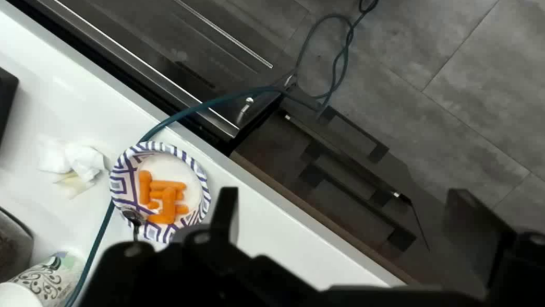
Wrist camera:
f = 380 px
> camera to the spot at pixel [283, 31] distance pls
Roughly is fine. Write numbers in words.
one hundred thirty centimetres
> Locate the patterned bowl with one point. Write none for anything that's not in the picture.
[123, 181]
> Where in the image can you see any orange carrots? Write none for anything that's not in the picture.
[168, 202]
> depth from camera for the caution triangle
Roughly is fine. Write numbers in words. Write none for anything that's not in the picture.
none
